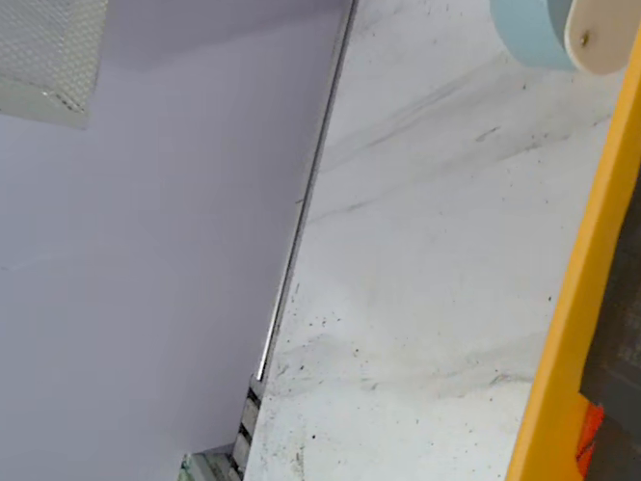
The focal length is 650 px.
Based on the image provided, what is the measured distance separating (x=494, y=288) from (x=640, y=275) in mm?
139

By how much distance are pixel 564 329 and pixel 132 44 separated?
41.1 cm

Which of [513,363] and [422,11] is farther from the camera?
[422,11]

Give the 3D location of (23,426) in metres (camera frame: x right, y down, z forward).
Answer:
(-0.205, 0.131, 0.544)

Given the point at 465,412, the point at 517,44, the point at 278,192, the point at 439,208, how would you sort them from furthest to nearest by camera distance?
the point at 278,192, the point at 439,208, the point at 465,412, the point at 517,44

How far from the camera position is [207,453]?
1.971 feet

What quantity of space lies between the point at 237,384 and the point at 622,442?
478 millimetres

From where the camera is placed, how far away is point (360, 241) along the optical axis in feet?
1.29

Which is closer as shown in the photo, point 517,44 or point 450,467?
point 517,44

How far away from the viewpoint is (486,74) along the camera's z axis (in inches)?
12.32

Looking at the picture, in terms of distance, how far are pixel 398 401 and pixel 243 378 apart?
11.02 inches

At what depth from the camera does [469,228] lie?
0.30 m

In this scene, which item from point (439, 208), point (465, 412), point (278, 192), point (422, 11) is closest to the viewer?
point (465, 412)

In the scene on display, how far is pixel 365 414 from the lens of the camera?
36.1 cm

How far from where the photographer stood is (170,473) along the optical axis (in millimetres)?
596

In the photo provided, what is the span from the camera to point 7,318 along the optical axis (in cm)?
52.0

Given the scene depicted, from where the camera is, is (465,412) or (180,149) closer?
(465,412)

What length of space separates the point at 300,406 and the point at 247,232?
17.0 cm

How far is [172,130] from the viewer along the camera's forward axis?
1.722 feet

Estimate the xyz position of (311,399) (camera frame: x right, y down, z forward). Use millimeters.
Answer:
(-4, 93, 419)

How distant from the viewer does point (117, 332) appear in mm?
548

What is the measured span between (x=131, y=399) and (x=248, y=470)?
0.408 ft

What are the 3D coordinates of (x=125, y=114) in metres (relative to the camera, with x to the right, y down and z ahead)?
(-0.120, -0.074, 0.512)
